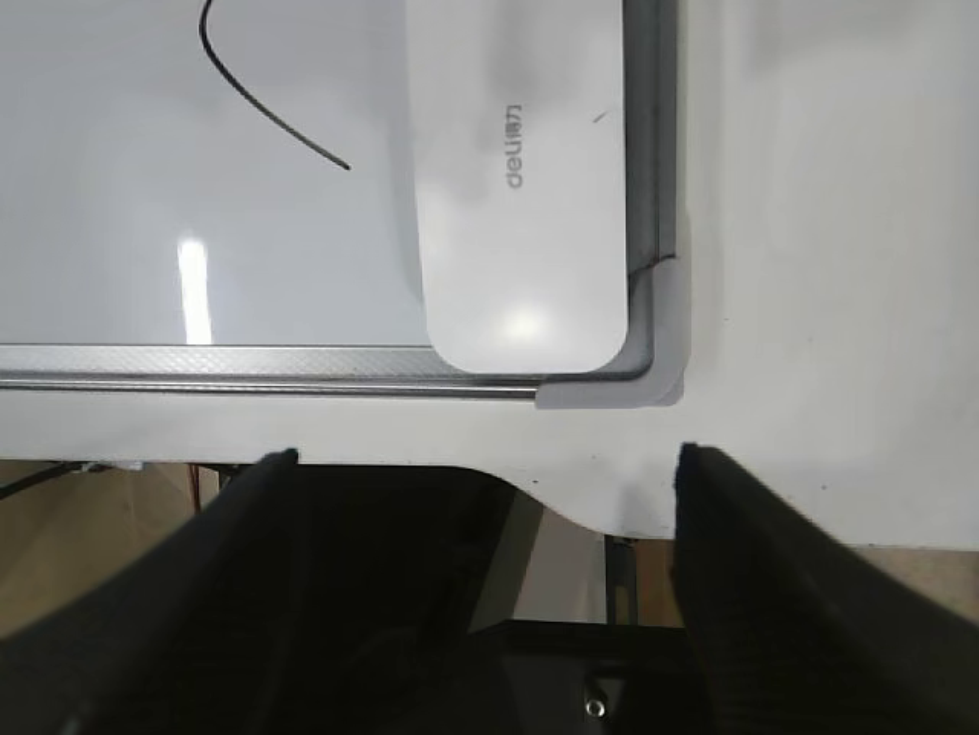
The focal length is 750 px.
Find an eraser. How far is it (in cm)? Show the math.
Pixel: (520, 198)
Opposite edges: (415, 187), (625, 184)
Apparent size = sqrt((625 - 415)^2 + (187 - 184)^2) = 210 px
Actual size: about 5.8 cm
Distance from the camera = focal length * actual size / apparent size = 750 * 5.8 / 210 = 20.7 cm
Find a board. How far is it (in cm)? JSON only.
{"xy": [352, 261], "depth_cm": 25.3}
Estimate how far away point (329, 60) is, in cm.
24.4
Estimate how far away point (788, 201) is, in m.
0.234
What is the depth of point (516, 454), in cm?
26.5
